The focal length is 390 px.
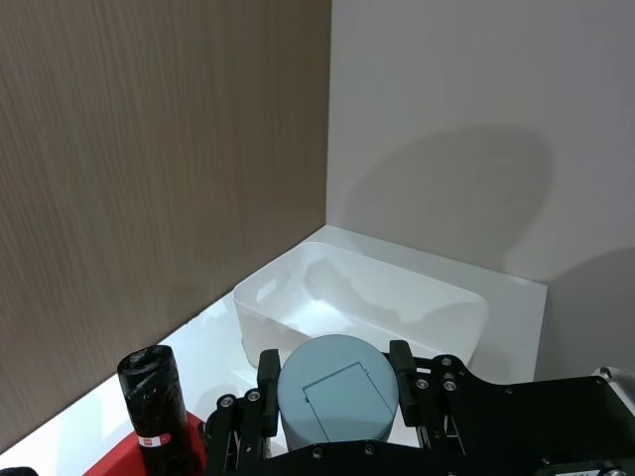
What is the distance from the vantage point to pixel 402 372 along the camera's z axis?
169mm

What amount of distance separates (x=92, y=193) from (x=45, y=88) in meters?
0.118

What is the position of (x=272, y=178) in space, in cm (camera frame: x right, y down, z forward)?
(-8.8, -10.2, 73.2)

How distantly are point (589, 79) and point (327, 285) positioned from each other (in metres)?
0.509

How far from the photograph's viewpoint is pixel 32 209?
39.8 cm

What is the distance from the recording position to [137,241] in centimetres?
51.7

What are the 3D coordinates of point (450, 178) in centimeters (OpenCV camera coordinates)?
(25.2, -10.3, 74.9)

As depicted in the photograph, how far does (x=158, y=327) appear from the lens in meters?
0.589

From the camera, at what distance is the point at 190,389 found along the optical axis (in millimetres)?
520

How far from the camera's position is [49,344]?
0.450m

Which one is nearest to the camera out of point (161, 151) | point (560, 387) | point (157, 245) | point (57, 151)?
point (560, 387)

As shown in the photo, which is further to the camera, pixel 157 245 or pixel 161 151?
pixel 157 245

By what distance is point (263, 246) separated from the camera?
2.514ft

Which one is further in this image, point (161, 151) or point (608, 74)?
point (608, 74)

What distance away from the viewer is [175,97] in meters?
0.507

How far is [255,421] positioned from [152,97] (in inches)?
17.38

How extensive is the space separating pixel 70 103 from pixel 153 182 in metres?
0.137

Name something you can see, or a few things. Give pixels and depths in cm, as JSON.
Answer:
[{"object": "lid", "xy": [337, 392], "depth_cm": 16.5}]
